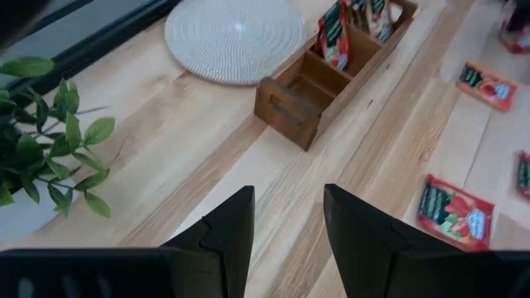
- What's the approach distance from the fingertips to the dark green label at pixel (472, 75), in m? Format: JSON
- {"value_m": 0.30}
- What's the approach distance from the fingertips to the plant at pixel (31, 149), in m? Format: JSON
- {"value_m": 0.08}
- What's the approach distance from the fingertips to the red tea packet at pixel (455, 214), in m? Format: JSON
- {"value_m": 0.15}
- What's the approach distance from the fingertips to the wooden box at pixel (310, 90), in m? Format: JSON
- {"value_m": 0.24}
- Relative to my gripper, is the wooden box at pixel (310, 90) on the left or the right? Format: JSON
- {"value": "right"}
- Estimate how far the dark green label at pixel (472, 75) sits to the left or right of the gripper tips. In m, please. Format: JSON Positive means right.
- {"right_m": 0.29}
